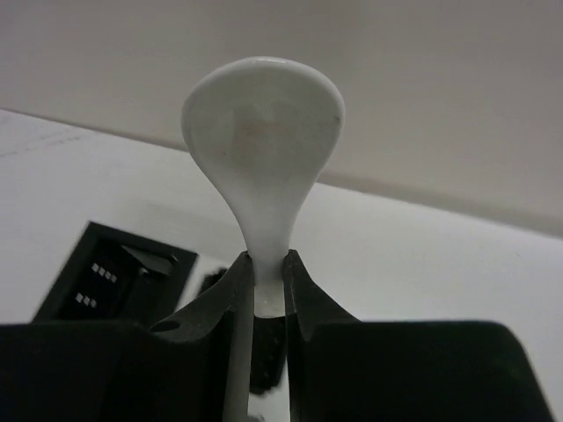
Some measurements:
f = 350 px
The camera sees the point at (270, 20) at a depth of 28.4 cm.
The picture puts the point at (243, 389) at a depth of 9.3 cm.
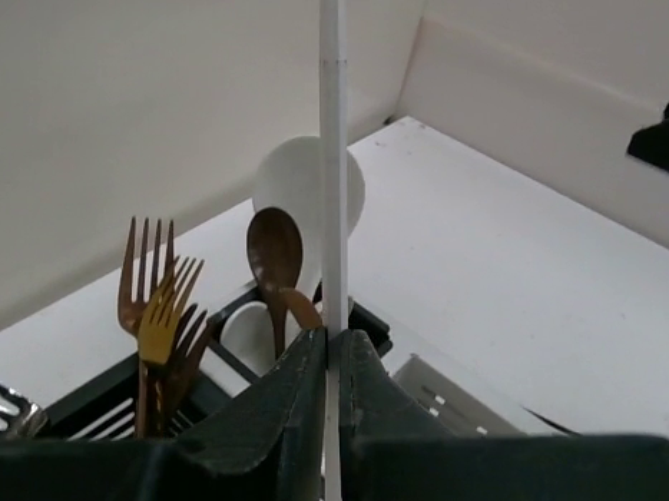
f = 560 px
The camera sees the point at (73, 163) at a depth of 42.5 cm.
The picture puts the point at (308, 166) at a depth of 32.2 cm.
